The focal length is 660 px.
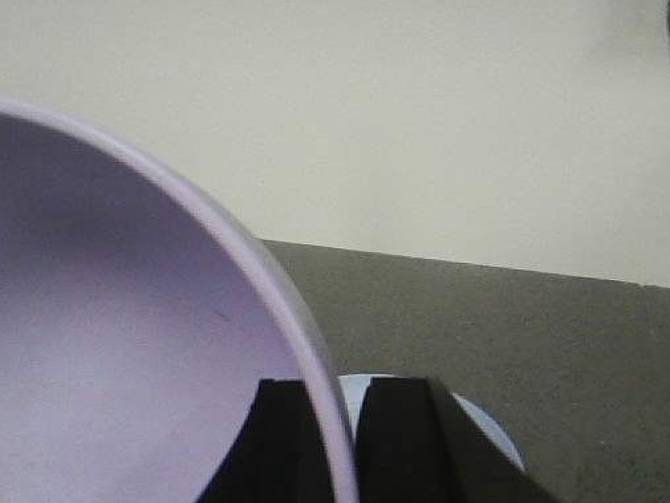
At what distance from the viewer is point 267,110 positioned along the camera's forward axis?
864 mm

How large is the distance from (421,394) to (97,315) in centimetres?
8.2

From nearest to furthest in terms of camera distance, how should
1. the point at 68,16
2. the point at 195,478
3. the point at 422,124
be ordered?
the point at 195,478 → the point at 422,124 → the point at 68,16

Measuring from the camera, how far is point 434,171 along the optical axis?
0.825 m

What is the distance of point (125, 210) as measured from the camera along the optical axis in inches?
5.35

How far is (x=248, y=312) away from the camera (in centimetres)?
13.8

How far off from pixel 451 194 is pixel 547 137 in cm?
13.3

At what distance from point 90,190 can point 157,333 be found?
3.7 cm

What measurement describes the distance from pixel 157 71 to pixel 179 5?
93mm

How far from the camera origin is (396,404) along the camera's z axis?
4.26 inches

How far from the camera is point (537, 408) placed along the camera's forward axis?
0.571 metres

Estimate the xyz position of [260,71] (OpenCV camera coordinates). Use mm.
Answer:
(-95, -231, 845)

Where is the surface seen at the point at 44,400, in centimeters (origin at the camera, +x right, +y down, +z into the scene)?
(-6.9, 3.5, 16.0)

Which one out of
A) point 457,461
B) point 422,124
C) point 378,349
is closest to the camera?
point 457,461

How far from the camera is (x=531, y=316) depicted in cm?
70.7

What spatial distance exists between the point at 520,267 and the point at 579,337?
0.171m

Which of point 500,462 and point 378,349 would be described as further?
point 378,349

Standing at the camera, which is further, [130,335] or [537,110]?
[537,110]

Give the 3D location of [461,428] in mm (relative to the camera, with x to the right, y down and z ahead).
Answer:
(19, 26, 97)

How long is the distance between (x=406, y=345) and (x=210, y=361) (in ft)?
1.738

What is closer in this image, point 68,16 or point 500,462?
point 500,462

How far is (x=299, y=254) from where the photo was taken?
2.835 ft

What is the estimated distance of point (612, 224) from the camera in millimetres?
780
